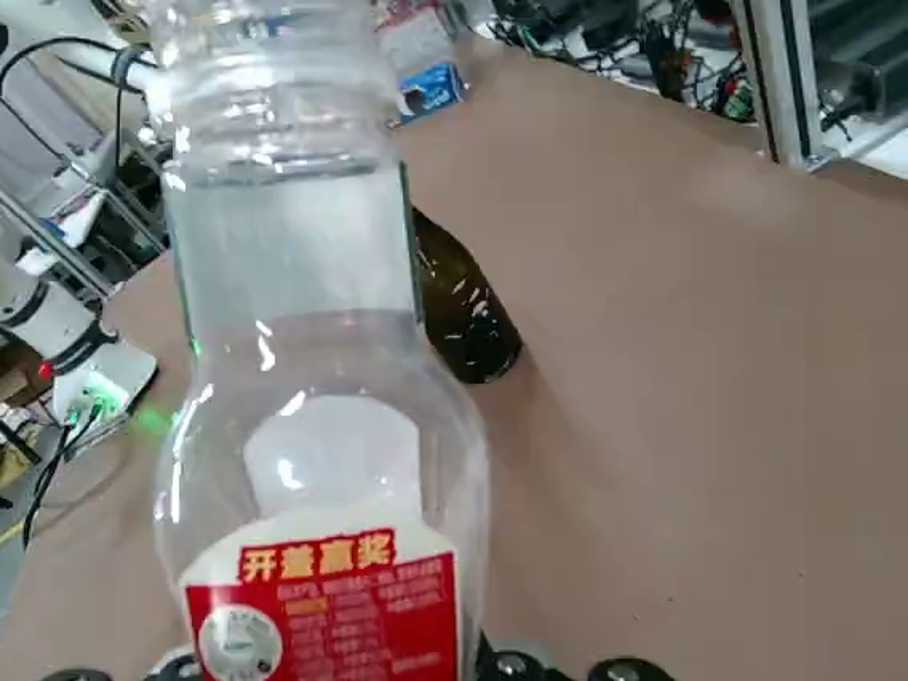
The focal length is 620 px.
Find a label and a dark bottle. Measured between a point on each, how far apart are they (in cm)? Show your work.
Label: pixel (326, 648), depth ≈ 8.9 cm
Dark bottle: pixel (472, 334), depth ≈ 63.0 cm
Offset across the image ≈ 12.4 cm
Depth offset = 63.0 - 8.9 = 54.1 cm
Straight-line distance = √(offset across the image² + depth offset²) = √(12.4² + 54.1²) = 55.5 cm
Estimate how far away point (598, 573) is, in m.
0.47
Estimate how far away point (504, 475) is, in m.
0.58
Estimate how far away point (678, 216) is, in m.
0.68
